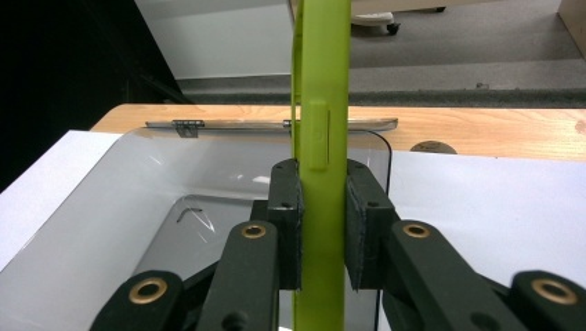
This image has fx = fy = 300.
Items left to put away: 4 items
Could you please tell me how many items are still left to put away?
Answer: There are 4 items left to put away.
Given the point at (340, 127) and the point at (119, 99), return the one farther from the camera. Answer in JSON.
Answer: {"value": "point at (119, 99)"}
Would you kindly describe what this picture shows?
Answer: A black two-fingered gripper holds an upright lime-green object above a clear, grey-tinted container on a wooden table partly covered in white.
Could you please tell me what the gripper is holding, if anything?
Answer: The gripper is holding a thin, lime-green object upright between its fingers.
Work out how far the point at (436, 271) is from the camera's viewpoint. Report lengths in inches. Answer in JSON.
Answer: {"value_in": 2.3}
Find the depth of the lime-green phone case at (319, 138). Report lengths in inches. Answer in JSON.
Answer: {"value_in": 3.5}
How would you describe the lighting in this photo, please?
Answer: Fairly even indoor lighting
